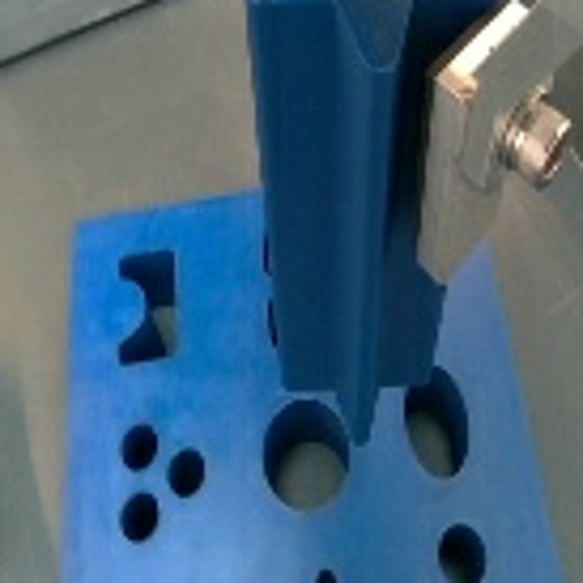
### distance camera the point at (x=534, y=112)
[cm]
10 centimeters

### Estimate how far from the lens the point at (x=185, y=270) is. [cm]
37 centimeters

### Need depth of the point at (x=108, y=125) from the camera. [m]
0.47 meters

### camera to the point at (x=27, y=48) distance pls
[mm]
498 millimeters

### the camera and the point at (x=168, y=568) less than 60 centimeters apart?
yes

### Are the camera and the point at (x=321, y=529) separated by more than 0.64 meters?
no

